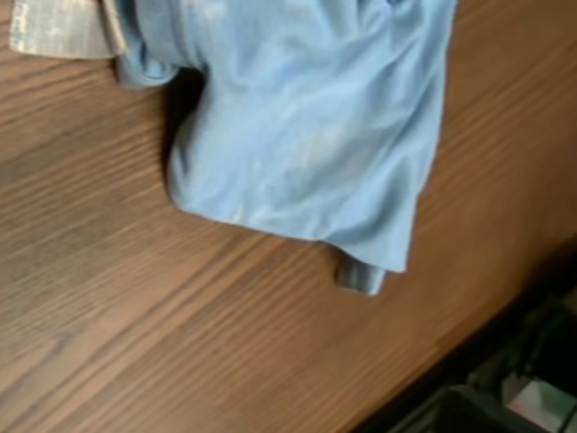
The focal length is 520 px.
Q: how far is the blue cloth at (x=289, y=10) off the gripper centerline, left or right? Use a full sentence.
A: Lining my fingers up with the blue cloth takes a sideways move of 31 mm right.
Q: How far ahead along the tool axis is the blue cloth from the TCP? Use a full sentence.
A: The remaining forward travel before the fingers are even with the blue cloth is 158 mm.
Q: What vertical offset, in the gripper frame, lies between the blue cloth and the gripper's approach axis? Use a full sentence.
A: To line the gripper up with the blue cloth in its own frame, it must move 55 mm up.
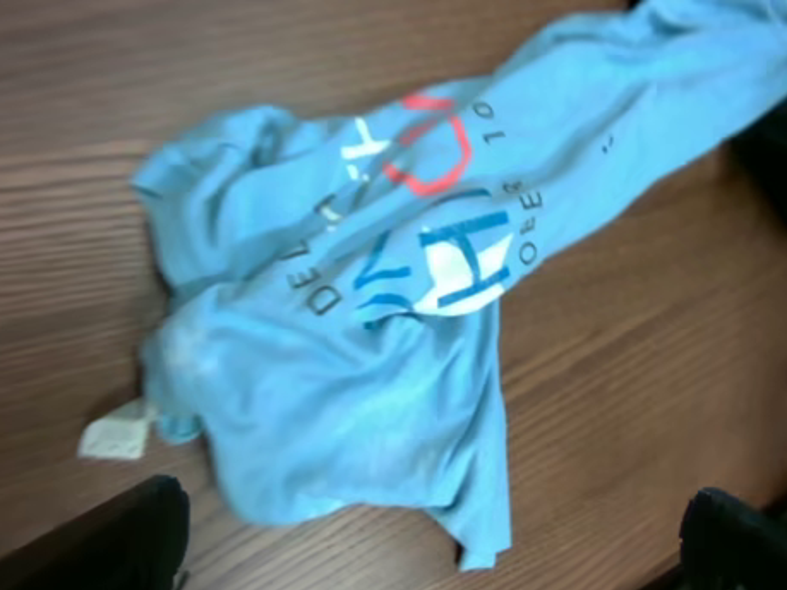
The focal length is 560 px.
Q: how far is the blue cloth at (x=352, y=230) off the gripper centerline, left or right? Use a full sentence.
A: Lining my fingers up with the blue cloth takes a sideways move of 46 mm left.
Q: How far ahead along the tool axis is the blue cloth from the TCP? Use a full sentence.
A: The remaining forward travel before the fingers are even with the blue cloth is 216 mm.
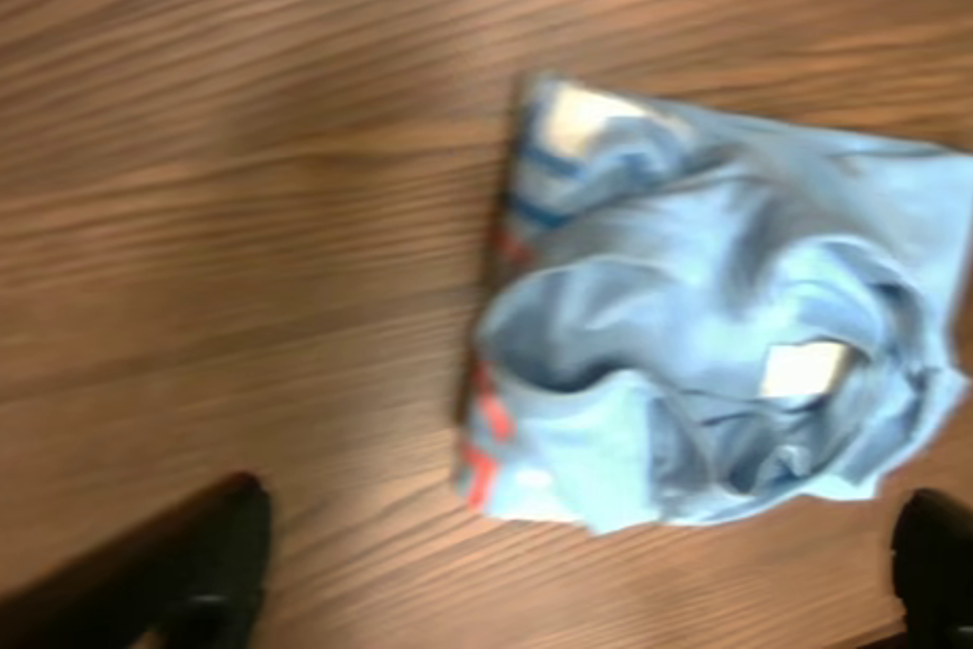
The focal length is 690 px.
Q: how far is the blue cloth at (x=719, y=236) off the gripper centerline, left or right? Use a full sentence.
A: Lining my fingers up with the blue cloth takes a sideways move of 51 mm right.
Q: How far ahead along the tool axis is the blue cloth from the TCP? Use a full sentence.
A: The remaining forward travel before the fingers are even with the blue cloth is 174 mm.
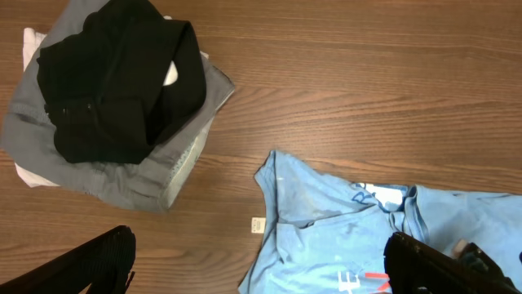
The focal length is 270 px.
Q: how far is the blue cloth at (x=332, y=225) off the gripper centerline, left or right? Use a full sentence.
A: Lining my fingers up with the blue cloth takes a sideways move of 113 mm right.
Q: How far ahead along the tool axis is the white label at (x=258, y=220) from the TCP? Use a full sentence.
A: The remaining forward travel before the fingers are even with the white label at (x=258, y=220) is 279 mm.
